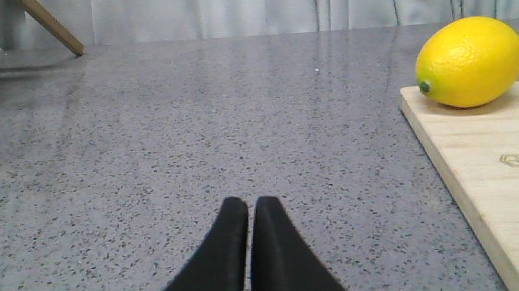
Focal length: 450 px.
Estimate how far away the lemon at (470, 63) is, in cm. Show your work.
Physical size ≈ 6.5 cm
Edges: (450, 23), (489, 102)
Apparent size = √((489 − 450)² + (102 − 23)²) = 88 px
Depth = focal length × physical size / apparent size = 450 × 6.5 / 88 = 33.2 cm
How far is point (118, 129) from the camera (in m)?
0.430
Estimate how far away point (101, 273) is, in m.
0.247
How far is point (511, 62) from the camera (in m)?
0.328
